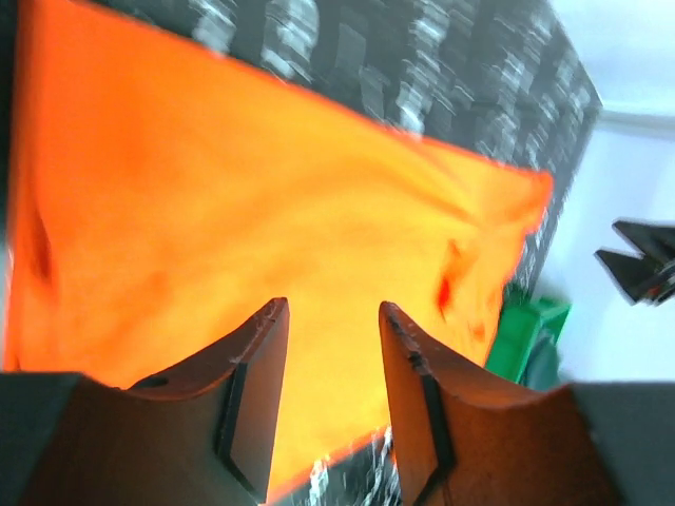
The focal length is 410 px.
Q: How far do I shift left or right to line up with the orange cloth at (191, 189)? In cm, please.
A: Left by 7.1 centimeters.
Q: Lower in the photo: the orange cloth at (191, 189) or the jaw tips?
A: The jaw tips.
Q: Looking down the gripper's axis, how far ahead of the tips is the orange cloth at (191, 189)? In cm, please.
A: 7.3 centimeters.
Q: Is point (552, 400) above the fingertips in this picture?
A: No.
